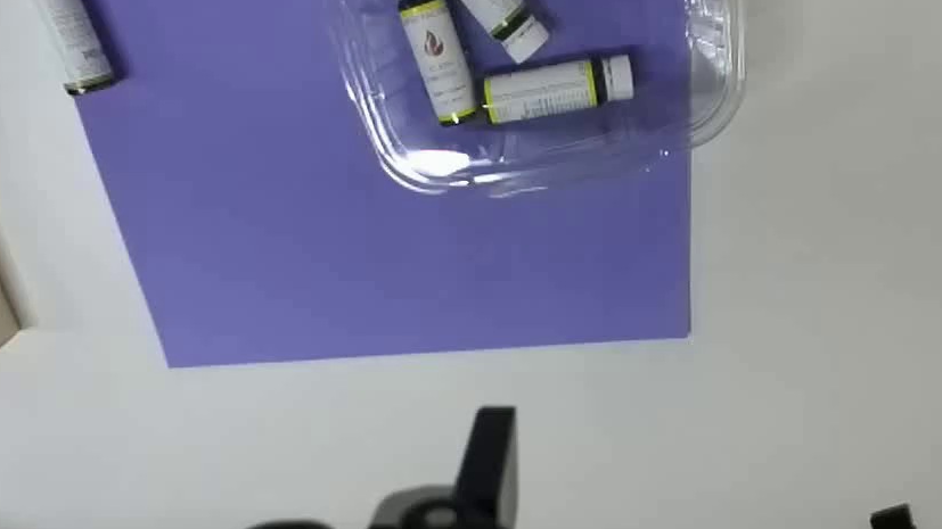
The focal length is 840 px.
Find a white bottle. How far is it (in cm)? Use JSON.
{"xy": [556, 90], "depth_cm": 43.2}
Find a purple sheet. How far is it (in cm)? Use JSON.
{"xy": [303, 263], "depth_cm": 49.6}
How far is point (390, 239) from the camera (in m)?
0.49
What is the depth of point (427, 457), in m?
0.56
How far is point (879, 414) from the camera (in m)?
0.56
